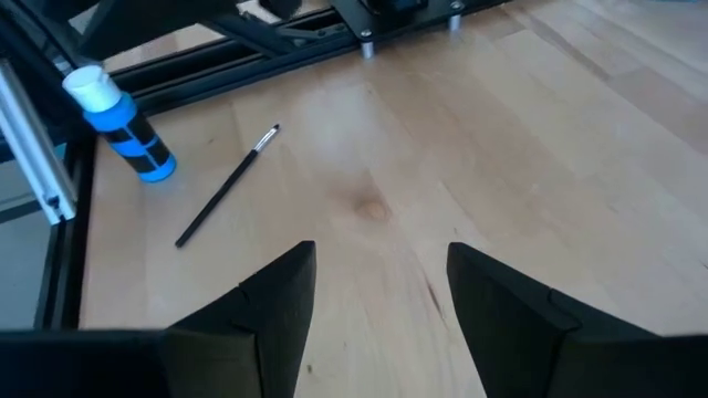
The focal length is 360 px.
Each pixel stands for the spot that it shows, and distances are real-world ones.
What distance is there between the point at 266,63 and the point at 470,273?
35.3cm

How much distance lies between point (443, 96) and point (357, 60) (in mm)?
108

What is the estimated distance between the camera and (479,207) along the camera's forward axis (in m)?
0.267

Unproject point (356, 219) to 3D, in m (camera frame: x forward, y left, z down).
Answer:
(0.273, -0.003, 0.018)

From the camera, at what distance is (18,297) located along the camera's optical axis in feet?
0.870

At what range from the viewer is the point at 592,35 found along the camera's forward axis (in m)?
0.372

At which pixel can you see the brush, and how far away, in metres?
(227, 185), 0.302 metres

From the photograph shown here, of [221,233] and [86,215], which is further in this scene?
[86,215]

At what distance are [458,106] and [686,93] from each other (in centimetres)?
19.3

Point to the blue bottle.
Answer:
(122, 125)

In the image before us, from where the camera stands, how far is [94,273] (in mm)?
271

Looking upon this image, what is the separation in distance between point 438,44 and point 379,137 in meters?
0.151

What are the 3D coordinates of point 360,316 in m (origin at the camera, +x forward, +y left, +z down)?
(0.230, -0.005, 0.077)

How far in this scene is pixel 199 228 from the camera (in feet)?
0.933

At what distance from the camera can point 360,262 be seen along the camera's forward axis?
25.2 cm

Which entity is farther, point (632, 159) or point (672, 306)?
point (632, 159)

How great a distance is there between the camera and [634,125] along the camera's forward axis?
0.971 feet

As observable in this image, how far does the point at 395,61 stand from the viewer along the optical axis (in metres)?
0.382

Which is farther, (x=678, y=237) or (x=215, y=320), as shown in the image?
(x=678, y=237)
